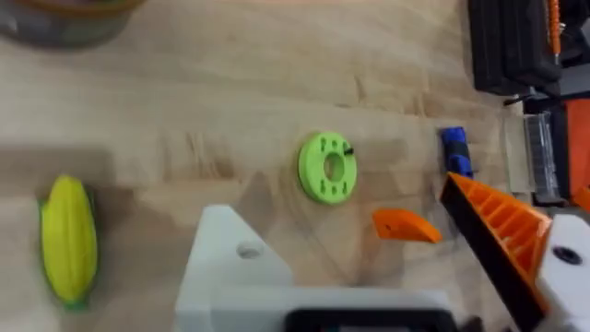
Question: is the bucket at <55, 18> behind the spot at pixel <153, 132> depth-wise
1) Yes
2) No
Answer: 2

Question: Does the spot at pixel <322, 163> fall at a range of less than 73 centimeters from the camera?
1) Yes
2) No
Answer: 1

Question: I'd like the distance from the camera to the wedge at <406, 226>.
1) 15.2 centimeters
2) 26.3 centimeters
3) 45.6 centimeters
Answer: 3

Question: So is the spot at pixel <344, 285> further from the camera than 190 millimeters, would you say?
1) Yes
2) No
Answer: 1

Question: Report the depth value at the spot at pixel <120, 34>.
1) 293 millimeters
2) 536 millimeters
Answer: 1

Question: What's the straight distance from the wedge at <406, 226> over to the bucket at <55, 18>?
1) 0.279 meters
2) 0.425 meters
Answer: 2

